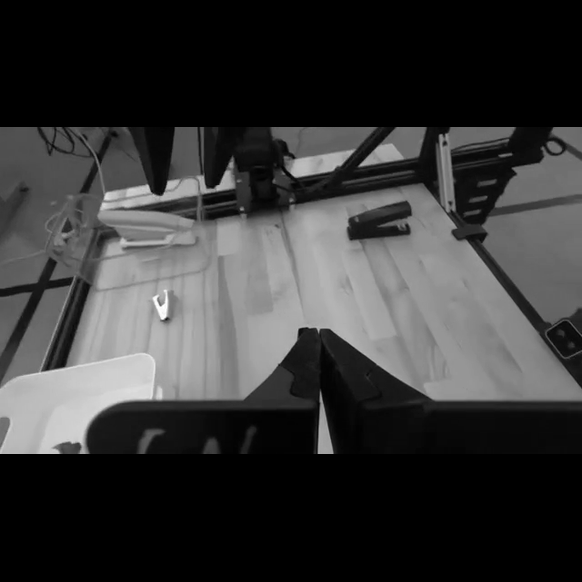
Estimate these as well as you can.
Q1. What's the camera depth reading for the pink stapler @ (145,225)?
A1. 56cm

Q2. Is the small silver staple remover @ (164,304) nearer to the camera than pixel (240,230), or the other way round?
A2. the small silver staple remover @ (164,304)

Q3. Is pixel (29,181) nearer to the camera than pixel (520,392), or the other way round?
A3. pixel (520,392)

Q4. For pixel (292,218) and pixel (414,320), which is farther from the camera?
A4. pixel (292,218)

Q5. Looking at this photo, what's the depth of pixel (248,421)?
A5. 3cm

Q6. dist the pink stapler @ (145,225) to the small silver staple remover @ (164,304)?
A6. 17cm

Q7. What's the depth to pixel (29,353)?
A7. 148cm

